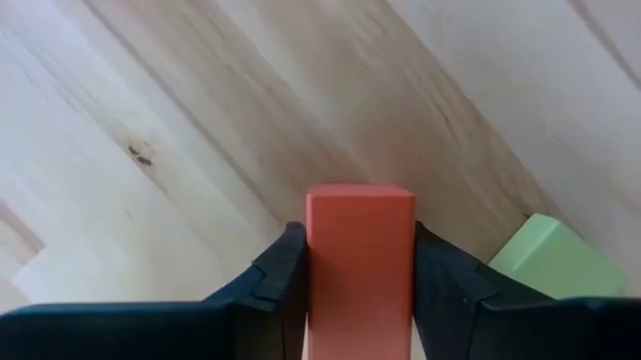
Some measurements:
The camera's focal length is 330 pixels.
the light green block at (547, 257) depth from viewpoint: 3.9 in
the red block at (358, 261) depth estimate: 3.5 in
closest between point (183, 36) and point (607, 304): point (607, 304)
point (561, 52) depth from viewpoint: 4.2 in
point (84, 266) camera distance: 4.9 in
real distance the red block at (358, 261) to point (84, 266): 4.2 in
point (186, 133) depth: 4.6 in
